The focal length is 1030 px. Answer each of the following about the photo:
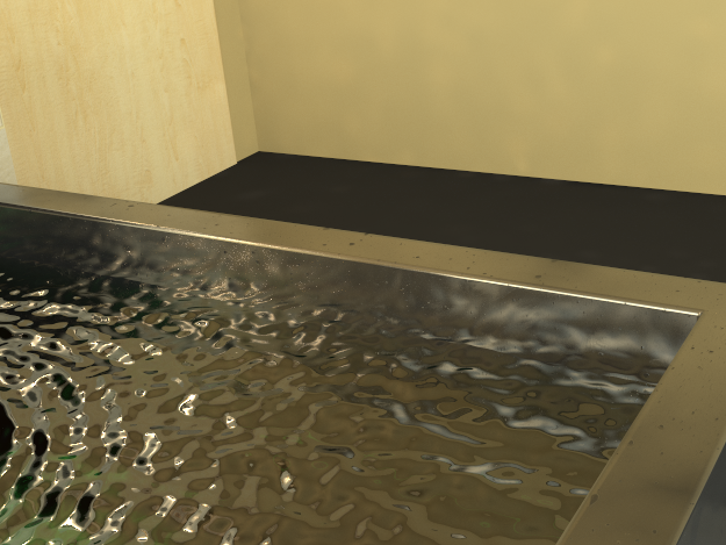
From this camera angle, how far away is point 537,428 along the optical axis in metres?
1.30

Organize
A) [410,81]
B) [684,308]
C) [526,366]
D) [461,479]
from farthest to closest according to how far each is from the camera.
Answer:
[410,81]
[526,366]
[684,308]
[461,479]

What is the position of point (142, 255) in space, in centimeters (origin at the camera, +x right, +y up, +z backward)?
(-39, 3, -183)

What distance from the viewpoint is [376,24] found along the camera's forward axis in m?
4.16

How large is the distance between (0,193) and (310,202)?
2074 millimetres

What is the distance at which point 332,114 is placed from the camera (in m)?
4.46

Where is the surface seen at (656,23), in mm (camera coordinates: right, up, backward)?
(1028, 869, -3569)

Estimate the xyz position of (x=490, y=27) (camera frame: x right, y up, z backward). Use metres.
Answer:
(0.49, 0.94, -3.91)

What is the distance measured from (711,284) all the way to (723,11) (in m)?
2.37

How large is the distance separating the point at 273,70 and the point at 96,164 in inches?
39.7

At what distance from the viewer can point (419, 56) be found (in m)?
4.12

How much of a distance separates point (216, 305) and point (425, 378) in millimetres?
457

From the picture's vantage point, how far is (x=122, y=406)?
1455 millimetres

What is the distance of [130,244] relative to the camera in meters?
1.83

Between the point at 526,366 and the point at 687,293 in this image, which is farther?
the point at 526,366

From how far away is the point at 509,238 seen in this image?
3522 millimetres

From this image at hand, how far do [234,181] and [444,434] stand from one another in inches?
126

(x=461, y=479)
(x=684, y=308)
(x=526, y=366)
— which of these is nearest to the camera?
(x=461, y=479)

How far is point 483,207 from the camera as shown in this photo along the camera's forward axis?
3.82m

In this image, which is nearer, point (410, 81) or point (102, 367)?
point (102, 367)

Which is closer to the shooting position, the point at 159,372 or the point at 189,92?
the point at 159,372

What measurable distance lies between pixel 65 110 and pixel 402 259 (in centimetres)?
254

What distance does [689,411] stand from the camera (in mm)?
1103
